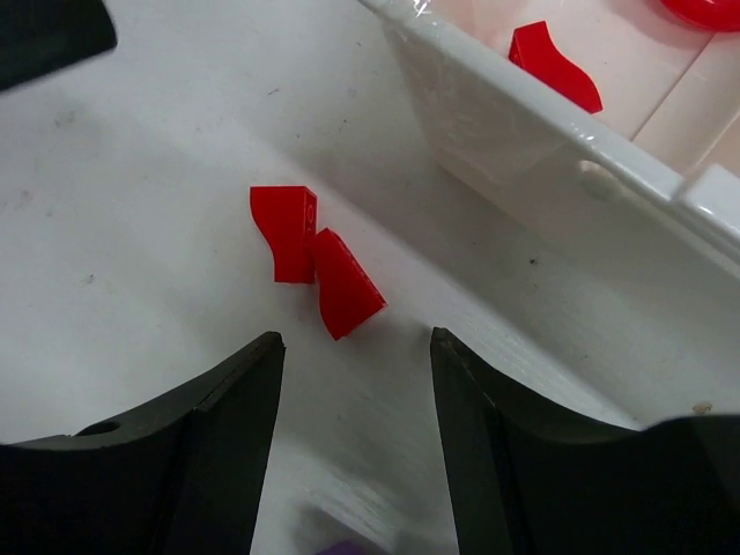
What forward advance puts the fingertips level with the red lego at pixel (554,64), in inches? 2.2
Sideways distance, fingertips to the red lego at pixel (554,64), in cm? right 6.0
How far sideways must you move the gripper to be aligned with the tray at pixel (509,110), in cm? right 2.6
